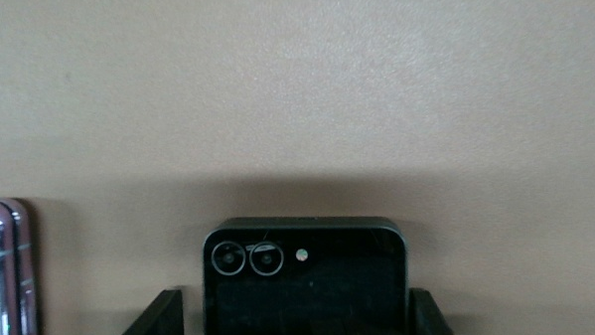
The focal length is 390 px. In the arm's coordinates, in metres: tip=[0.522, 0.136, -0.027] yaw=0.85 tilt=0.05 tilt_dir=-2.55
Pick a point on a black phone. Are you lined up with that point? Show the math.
Black phone: pixel (306, 303)
Where the gripper would land: (296, 299)
Offset right in the picture: about 0.007 m
Offset up in the picture: about 0.012 m
Picture right, in the arm's axes = (cos(yaw), sin(yaw)) = (cos(0.85), sin(0.85)) = (0.660, 0.751)
Picture up, in the arm's axes = (-sin(yaw), cos(yaw)) = (-0.751, 0.660)
Move = offset right * picture right + offset up * picture up = 0.007 * (0.660, 0.751) + 0.012 * (-0.751, 0.660) = (-0.004, 0.013) m
New position = tip + move = (0.522, 0.136) + (-0.004, 0.013) = (0.518, 0.149) m
Length of the move = sqrt((-0.004)^2 + 0.013^2) = 0.014 m
Lined up (within 0.02 m)? 0.014 < 0.02, so yes
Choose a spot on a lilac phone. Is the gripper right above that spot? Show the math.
Lilac phone: pixel (15, 283)
Where the gripper would land: (296, 299)
Offset right in the picture: about -0.099 m
Offset up in the picture: about 0.018 m
Picture right, in the arm's axes = (cos(yaw), sin(yaw)) = (cos(0.85), sin(0.85)) = (0.660, 0.751)
Picture up, in the arm's axes = (-sin(yaw), cos(yaw)) = (-0.751, 0.660)
Move = offset right * picture right + offset up * picture up = -0.099 * (0.660, 0.751) + 0.018 * (-0.751, 0.660) = (-0.079, -0.062) m
New position = tip + move = (0.522, 0.136) + (-0.079, -0.062) = (0.443, 0.074) m
Length of the move = sqrt((-0.079)^2 + (-0.062)^2) = 0.100 m
Lined up (within 0.02 m)? 0.100 >= 0.02, so no
